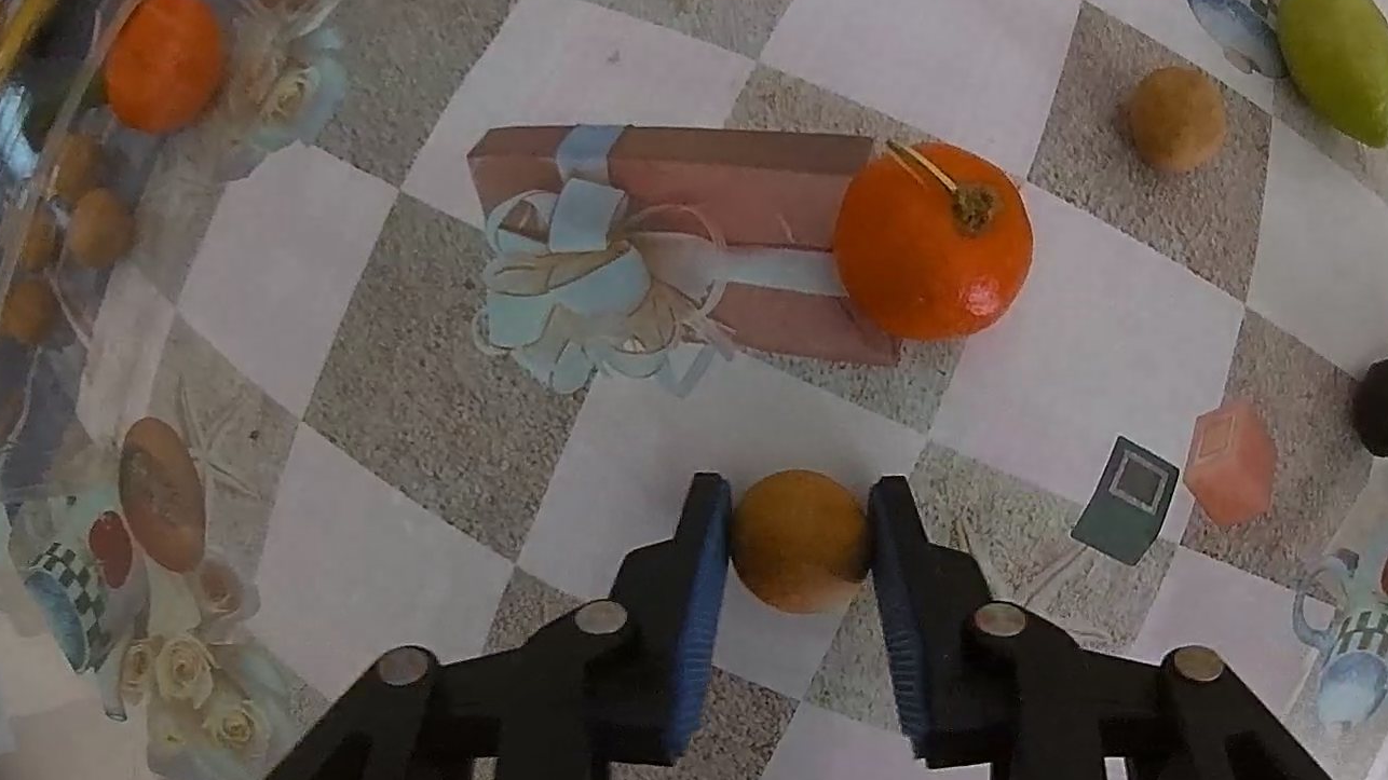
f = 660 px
**Question:** Suppose someone pokes the green fruit at 1329,72 so it slides left in the picture; does it go away from the centre or toward the centre of the frame?
(A) toward the centre (B) away from the centre
**Answer:** (A)

**Question:** Which way must the camera pan, left or right, for the orange at 933,233 to arrive at the middle of the frame?
(A) left (B) right
**Answer:** (B)

